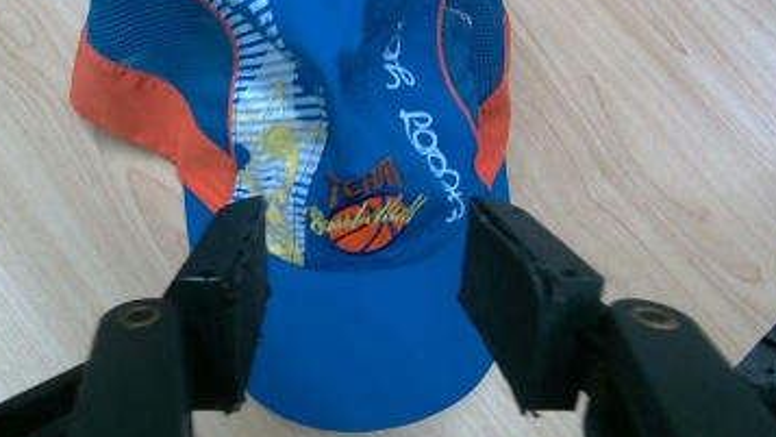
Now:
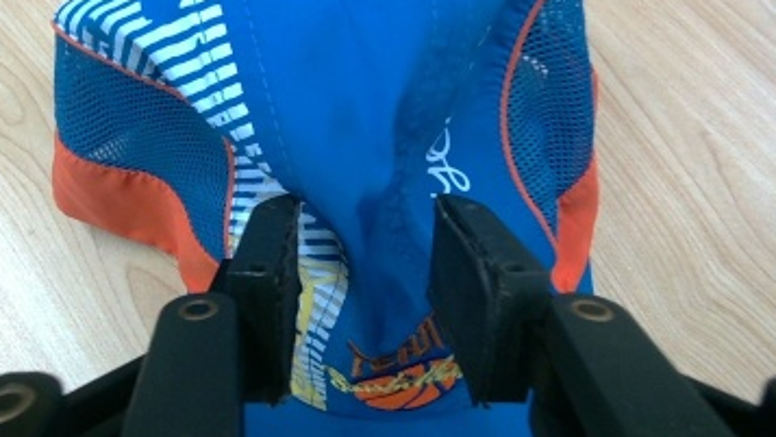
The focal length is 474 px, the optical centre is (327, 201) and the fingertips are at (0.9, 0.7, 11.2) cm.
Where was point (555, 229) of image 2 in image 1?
[478, 128]
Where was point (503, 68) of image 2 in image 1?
out of view
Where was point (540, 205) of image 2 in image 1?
[466, 103]
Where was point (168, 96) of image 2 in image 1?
out of view
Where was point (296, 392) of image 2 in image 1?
[279, 253]
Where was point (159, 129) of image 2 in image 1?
[176, 32]
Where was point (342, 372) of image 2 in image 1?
[321, 208]
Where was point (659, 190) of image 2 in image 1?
[559, 119]
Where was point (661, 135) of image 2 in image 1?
[561, 78]
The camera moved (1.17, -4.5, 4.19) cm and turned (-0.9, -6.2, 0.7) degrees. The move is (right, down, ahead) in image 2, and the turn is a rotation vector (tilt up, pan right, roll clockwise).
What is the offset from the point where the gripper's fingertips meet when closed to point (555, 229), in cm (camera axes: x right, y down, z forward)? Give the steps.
Match in image 1: (478, 128)
Lens distortion: small
Without the rotation = (478, 128) rotated by (0.9, 6.2, -0.7) degrees = (536, 115)
Parallax in y = 115 − 229 = -114 px
Pixels from centre = 115 − 201 = -86 px
Depth = (focal length × move down − pixels from centre × move ahead) / parallax = (474 × (-4.5) − (-86) × 4.19) / (-114) = (-2133 − (-360.34)) / (-114) = -1772.66 / (-114) = 15.5 cm
Right of the camera = (x − centre x) × depth / focal length = (555 − 327) × 15.5 / 474 = 7.5 cm
Down from the camera = (y − centre y) × depth / focal length = (229 − 201) × 15.5 / 474 = 0.9 cm
Offset = (right, down, depth) − fingertips = (7.5, 0.9, 15.5) − (0.9, 0.7, 11.2) = (6.6, 0.2, 4.3) cm
Between the fingers? no
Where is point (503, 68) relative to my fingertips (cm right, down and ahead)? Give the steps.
Match in image 1: out of view, so can't triangulate
Depth by eye ≈ 13.3 cm
Right of the camera = (x − centre x) × depth / focal length = (503 − 327) × 13.3 / 474 = 4.9 cm
Down from the camera = (y − centre y) × depth / focal length = (68 − 201) × 13.3 / 474 = -3.7 cm
Offset = (right, down, depth) − fingertips = (4.9, -3.7, 13.3) − (0.9, 0.7, 11.2) = (4.0, -4.4, 2.1) cm
Between the fingers? no
